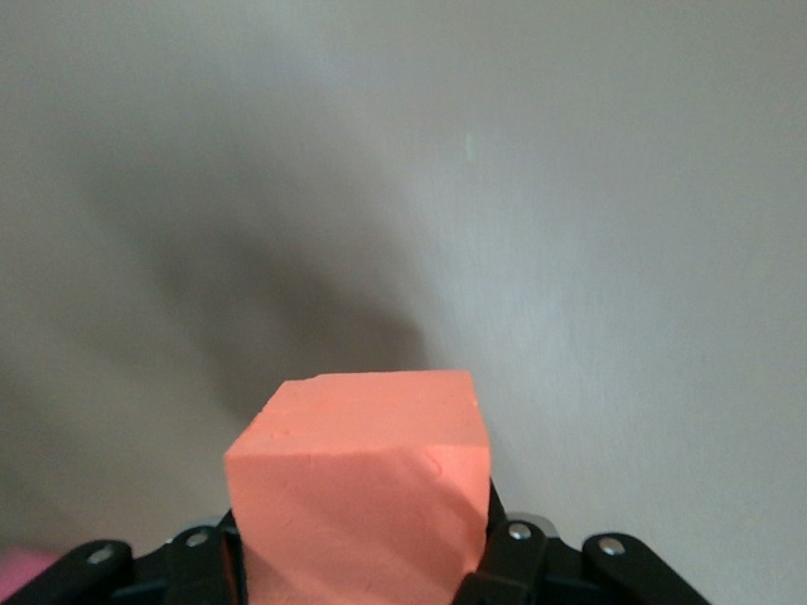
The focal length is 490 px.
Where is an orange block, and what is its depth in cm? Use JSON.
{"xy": [359, 472], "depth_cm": 10.8}
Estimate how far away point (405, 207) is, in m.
0.215
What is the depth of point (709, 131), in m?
0.212
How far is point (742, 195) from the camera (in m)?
0.216
